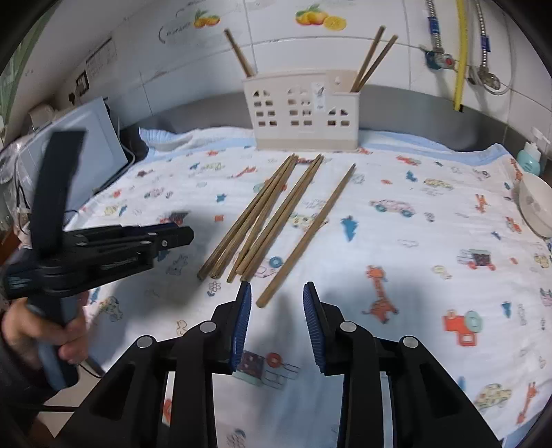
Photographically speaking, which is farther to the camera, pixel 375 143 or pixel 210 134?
pixel 210 134

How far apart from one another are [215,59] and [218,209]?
374 millimetres

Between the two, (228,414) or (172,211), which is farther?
(172,211)

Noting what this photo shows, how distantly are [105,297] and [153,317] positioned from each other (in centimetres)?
8.8

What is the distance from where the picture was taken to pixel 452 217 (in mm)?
193

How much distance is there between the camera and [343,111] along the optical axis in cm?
28.1

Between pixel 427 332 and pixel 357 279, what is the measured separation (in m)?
0.077

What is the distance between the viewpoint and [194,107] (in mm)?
416

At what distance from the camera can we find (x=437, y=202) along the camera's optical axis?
0.707ft

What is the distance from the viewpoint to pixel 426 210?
208 millimetres

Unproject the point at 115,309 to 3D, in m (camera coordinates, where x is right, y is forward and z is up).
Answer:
(-0.172, 0.171, -0.081)

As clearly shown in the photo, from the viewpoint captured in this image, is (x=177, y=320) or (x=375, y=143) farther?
(x=375, y=143)

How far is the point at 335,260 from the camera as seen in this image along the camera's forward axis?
7.20 inches

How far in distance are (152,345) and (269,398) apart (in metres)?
0.091

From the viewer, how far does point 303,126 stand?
31.8 cm

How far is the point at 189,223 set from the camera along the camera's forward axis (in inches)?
9.88

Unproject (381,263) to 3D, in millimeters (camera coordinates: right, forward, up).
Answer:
(94, 172, -26)
